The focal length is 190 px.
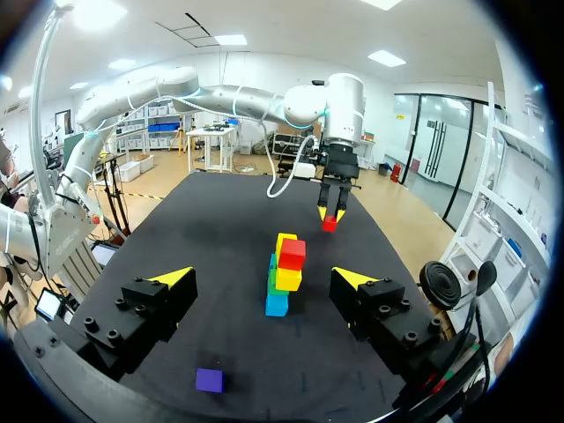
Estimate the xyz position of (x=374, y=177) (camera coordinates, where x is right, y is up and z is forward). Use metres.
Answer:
(2.367, 0.623, 3.723)

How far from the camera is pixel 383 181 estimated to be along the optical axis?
142.58 inches

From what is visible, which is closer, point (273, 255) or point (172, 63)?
point (273, 255)

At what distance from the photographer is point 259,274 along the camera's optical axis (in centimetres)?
32.4

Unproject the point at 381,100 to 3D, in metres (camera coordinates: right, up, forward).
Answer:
(2.871, 2.708, 3.600)

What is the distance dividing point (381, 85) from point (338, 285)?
17.574 feet

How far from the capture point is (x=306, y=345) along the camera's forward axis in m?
0.206

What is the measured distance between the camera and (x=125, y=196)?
1.979 metres

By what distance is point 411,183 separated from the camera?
11.243 ft

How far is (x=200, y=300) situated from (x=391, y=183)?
4367 millimetres

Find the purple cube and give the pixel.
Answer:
[209,380]

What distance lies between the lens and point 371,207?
2.367 metres

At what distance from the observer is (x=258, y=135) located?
408.8 cm

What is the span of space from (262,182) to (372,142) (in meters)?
4.530

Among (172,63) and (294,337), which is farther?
(172,63)

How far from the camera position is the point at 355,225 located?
507mm

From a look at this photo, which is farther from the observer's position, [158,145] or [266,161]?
[158,145]

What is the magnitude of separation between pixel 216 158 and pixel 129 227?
226.1 cm
